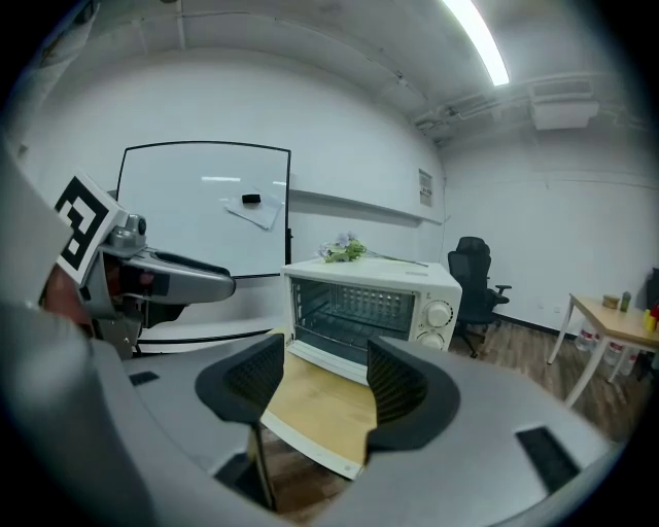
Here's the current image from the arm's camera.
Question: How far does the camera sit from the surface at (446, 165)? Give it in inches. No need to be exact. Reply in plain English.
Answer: In camera coordinates, the surface at (446, 165) has a depth of 87 in.

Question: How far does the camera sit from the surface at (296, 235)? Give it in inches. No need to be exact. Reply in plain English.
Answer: In camera coordinates, the surface at (296, 235) has a depth of 55 in.

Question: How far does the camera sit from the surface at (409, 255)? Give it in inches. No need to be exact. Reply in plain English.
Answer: In camera coordinates, the surface at (409, 255) has a depth of 87 in.

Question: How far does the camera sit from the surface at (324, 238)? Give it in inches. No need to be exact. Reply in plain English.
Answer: In camera coordinates, the surface at (324, 238) has a depth of 60 in.

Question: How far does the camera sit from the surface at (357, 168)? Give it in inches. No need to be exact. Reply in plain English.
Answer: In camera coordinates, the surface at (357, 168) has a depth of 57 in.

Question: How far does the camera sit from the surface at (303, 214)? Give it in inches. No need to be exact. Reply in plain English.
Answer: In camera coordinates, the surface at (303, 214) has a depth of 55 in.

